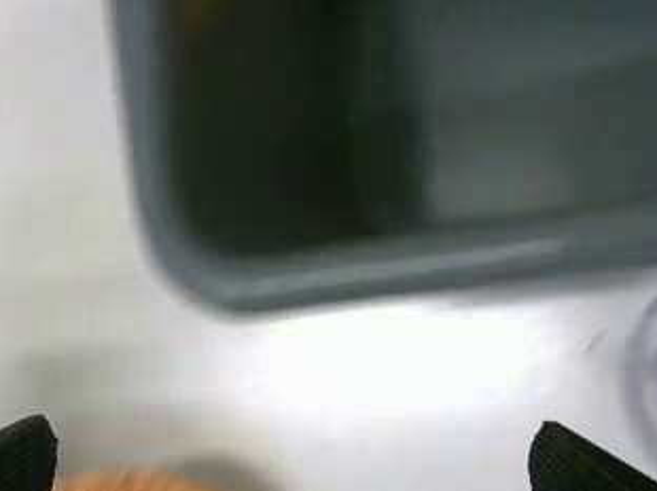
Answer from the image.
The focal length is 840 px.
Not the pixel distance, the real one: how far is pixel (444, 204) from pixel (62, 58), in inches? 10.6 in
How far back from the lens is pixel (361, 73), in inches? 16.8 in
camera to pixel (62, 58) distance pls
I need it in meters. 0.527 m
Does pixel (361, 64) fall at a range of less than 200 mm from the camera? no
